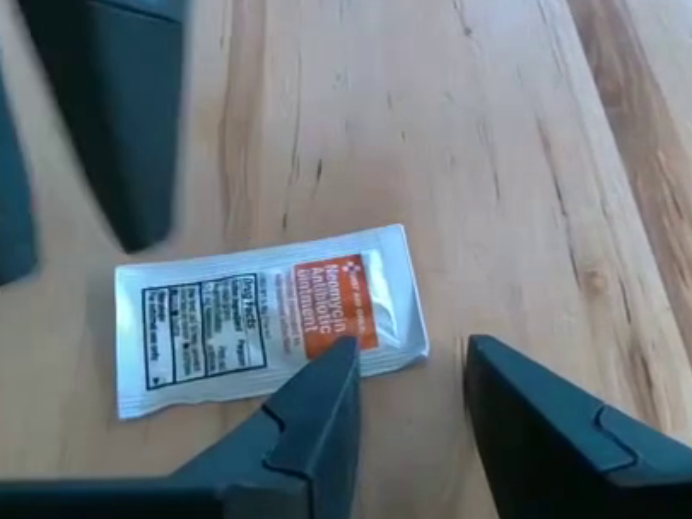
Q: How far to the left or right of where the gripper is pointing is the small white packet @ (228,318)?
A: 38 mm to the left
